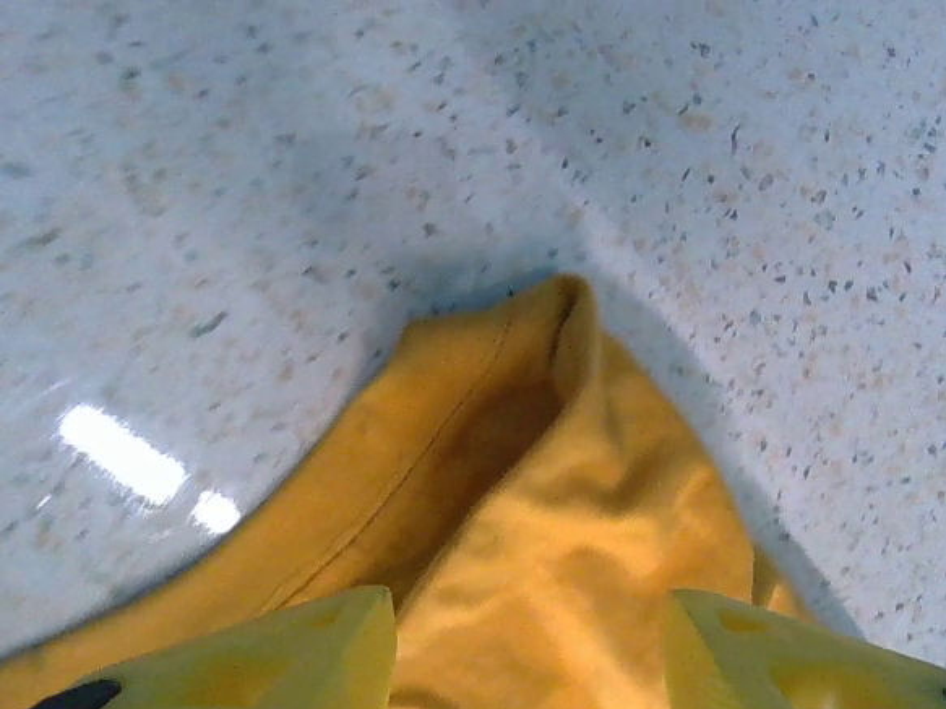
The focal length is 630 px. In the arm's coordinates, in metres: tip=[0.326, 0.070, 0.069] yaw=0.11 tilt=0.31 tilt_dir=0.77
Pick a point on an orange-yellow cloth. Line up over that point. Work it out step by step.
Orange-yellow cloth: pixel (513, 479)
Where the gripper would land: (489, 521)
Offset right in the image ≈ 0.004 m
Offset up in the image ≈ 0.011 m
Image right, in the arm's axes = (cos(yaw), sin(yaw)) = (cos(0.11), sin(0.11)) = (0.994, 0.110)
Image up, in the arm's axes = (-sin(yaw), cos(yaw)) = (-0.110, 0.994)
Move = offset right * image right + offset up * image up = 0.004 * (0.994, 0.110) + 0.011 * (-0.110, 0.994) = (0.003, 0.011) m
Target = tip + move = (0.326, 0.070) + (0.003, 0.011) = (0.329, 0.081) m
Length of the move = sqrt(0.003^2 + 0.011^2) = 0.011 m
Lined up before the move (within 0.02 m)? 0.011 < 0.02, so yes
